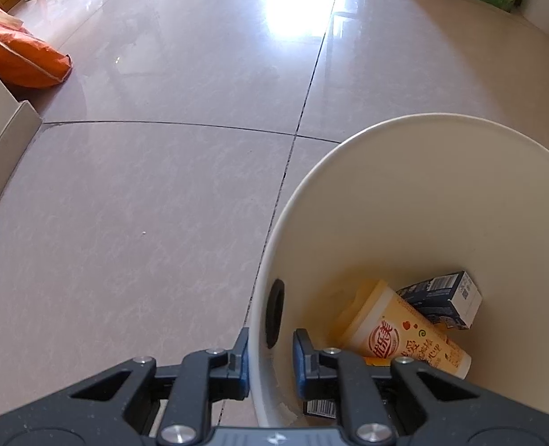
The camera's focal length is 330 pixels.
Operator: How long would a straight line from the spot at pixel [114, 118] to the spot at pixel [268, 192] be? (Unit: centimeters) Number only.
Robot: 31.7
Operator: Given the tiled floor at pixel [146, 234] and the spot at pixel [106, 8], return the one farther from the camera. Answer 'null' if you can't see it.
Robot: spot at pixel [106, 8]
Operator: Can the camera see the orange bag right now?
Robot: Yep
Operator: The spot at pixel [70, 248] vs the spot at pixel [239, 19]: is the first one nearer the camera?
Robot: Yep
